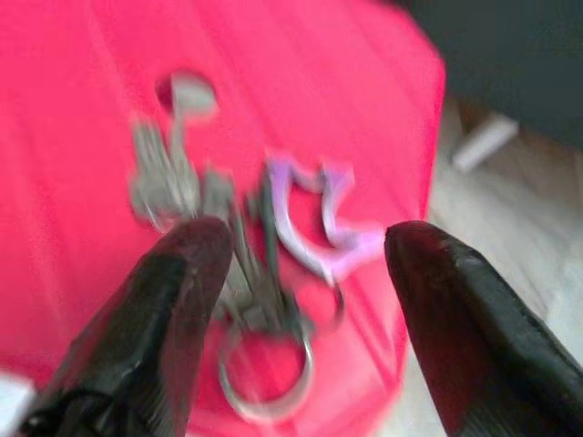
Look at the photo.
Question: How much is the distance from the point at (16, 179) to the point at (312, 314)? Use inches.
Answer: 4.6 in

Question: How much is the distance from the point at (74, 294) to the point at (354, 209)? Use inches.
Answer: 4.5 in

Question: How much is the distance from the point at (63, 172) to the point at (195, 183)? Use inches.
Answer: 1.9 in

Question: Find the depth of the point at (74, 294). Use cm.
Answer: 11.9 cm

